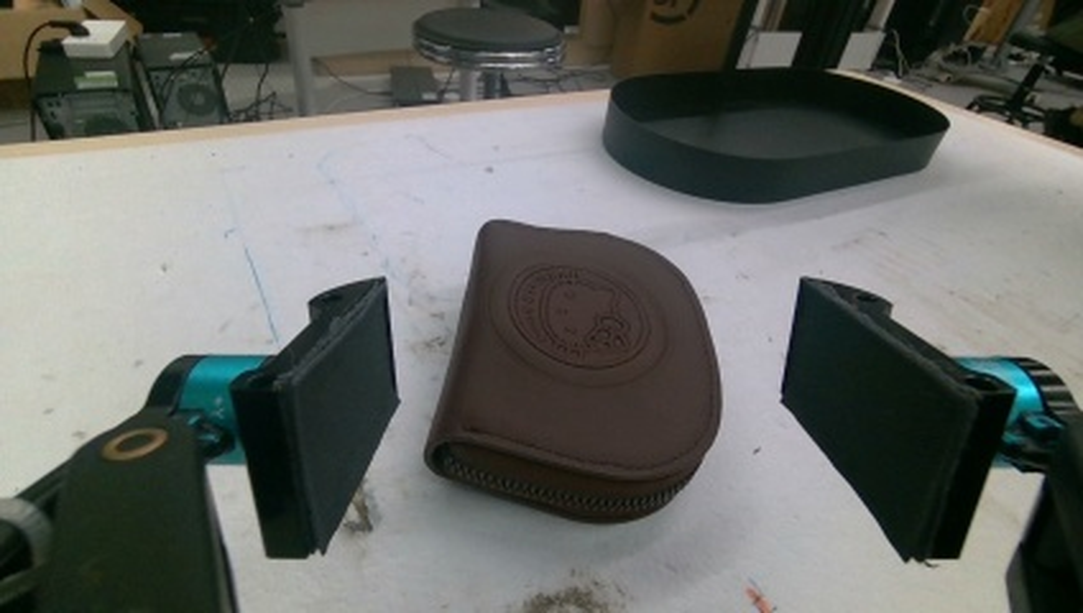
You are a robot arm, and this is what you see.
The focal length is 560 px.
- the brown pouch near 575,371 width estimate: 8cm.
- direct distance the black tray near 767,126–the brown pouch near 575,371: 39cm.
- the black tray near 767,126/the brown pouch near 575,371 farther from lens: The black tray.
